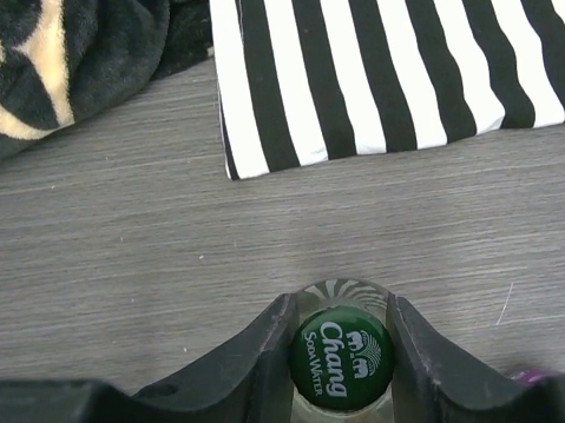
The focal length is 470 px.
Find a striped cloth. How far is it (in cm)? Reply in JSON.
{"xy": [348, 59], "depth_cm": 30.3}
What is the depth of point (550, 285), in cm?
28.6
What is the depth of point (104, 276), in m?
0.29
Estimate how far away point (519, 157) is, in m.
0.30
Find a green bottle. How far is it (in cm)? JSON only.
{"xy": [340, 350], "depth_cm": 11.6}
